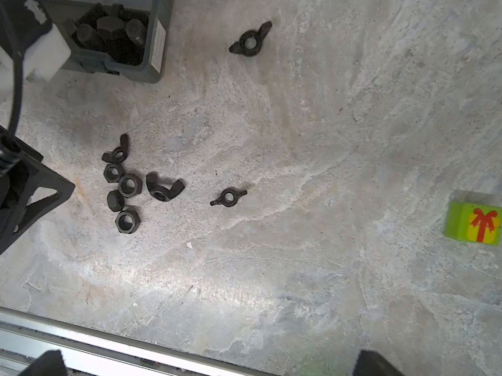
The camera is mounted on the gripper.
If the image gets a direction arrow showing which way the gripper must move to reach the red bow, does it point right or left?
right
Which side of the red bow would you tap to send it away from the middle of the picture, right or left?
left
